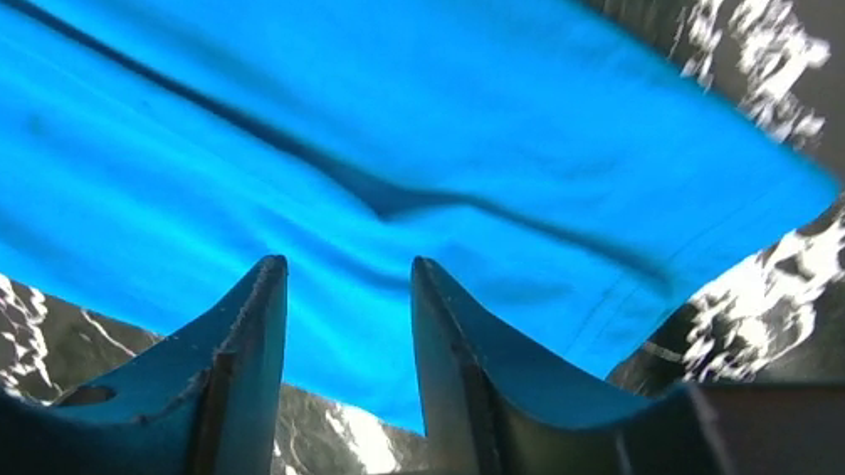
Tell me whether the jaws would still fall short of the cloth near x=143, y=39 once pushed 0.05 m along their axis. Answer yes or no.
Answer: Yes.
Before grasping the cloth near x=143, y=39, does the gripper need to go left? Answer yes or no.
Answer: Yes.
